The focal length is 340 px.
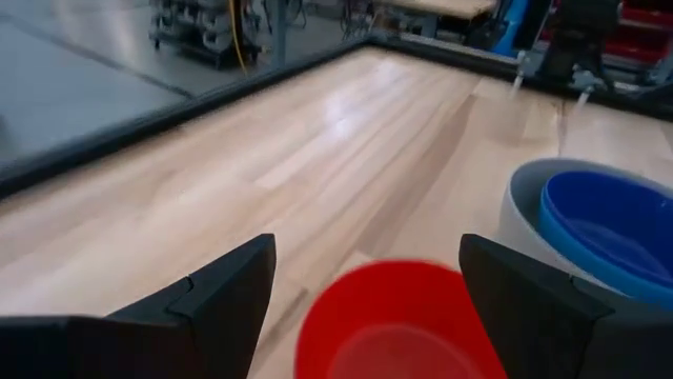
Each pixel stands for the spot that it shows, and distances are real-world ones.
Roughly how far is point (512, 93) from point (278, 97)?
410mm

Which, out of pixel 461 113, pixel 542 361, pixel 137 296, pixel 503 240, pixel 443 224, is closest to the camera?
pixel 542 361

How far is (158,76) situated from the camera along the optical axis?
2.716 m

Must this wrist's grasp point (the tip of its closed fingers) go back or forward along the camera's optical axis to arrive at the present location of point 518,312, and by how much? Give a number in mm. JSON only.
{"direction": "back", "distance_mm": 32}

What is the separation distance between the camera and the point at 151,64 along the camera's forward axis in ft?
9.528

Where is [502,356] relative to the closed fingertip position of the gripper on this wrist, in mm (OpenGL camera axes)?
(31, -22, 24)

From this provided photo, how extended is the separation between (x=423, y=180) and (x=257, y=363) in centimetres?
23.3

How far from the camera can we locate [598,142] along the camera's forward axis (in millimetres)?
469

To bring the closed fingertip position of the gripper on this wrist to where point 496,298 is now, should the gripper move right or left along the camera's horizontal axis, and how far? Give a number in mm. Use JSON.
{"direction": "right", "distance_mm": 30}

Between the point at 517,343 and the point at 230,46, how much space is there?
128.87 inches

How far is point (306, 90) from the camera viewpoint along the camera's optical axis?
51.1cm

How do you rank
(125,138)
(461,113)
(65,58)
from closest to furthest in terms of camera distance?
1. (125,138)
2. (461,113)
3. (65,58)

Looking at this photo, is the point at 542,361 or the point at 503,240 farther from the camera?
the point at 503,240

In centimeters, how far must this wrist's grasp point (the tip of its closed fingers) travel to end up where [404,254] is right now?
16.2

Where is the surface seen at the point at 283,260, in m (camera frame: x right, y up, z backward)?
(-0.041, -0.049, -0.247)

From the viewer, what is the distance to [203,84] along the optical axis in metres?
2.670

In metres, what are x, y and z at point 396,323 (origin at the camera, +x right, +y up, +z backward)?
(0.035, -0.080, -0.208)

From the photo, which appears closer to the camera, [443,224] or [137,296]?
[137,296]

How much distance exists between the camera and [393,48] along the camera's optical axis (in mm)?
729

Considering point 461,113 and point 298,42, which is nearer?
point 461,113

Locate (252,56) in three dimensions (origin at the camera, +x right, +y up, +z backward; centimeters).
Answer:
(-79.2, 124.7, -310.8)

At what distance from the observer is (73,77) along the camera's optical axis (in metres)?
2.551

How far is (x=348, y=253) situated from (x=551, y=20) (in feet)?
1.901

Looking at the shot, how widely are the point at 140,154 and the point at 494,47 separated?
2642mm

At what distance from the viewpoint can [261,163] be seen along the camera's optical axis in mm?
341

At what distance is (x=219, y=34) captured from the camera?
2.791 metres

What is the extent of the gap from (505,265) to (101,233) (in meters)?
0.272
